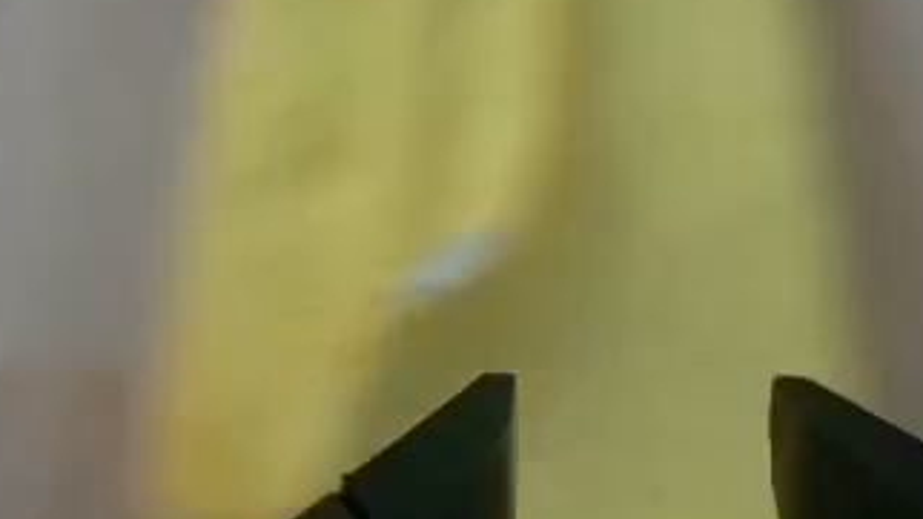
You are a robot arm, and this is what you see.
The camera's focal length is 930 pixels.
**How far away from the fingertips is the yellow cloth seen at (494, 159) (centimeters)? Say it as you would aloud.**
Ten centimetres

